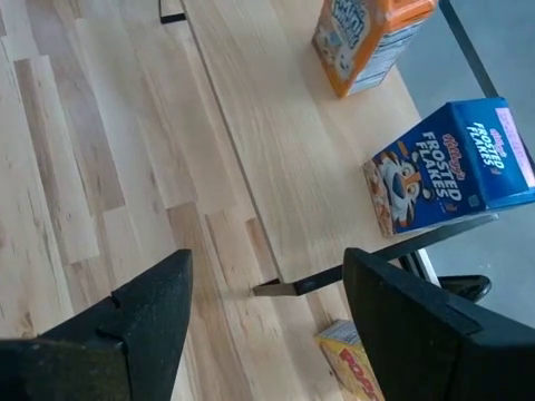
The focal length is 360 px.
> If the centre marker had to be moved to sit on the small blue cardboard cereal box at column 450, row 173, should the marker go left or right?
Options: right | left
right
> If the image is split into two equal columns numbered 0 and 1 from the right, which holds the orange-red cardboard cereal box at column 367, row 28, column 1 or column 0?
Options: column 0 | column 1
column 0
